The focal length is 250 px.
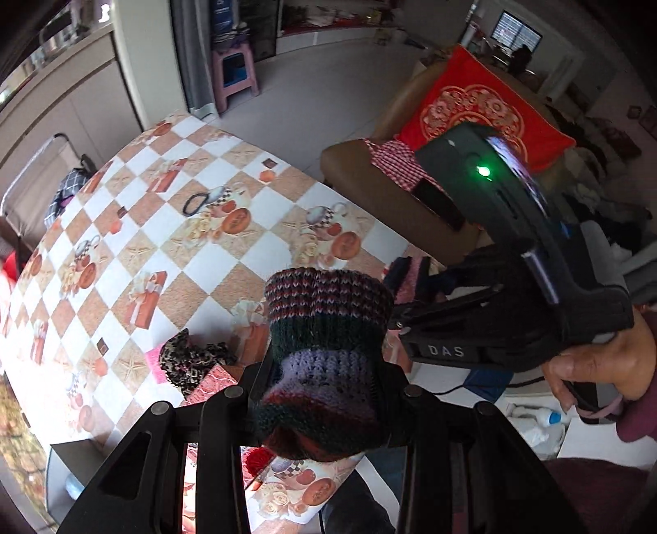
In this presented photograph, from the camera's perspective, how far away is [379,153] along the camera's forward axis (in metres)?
0.622

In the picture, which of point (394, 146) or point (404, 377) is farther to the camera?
point (394, 146)

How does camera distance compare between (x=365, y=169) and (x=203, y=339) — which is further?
(x=365, y=169)

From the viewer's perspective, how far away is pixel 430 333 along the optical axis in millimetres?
115

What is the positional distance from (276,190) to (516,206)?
389mm

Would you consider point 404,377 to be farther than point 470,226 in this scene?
No

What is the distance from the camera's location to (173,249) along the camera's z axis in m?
0.343

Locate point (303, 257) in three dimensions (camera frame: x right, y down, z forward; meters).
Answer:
(-0.028, -0.033, 0.369)

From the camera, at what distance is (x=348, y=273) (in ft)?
0.300

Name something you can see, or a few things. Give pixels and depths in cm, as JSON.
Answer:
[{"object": "leopard scrunchie", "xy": [190, 362], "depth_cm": 25.0}, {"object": "checked tablecloth", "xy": [197, 255], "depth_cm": 34.6}]

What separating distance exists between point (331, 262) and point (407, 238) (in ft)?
0.853

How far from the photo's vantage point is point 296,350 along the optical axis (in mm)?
82

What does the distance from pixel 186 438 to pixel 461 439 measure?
0.093 m

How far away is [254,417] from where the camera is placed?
6.7cm

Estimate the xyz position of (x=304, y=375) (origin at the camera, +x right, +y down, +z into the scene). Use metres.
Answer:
(-0.006, 0.029, 0.073)

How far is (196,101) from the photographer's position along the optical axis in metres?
1.067

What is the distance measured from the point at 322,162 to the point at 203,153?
1.062 ft

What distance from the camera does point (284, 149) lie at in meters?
1.191
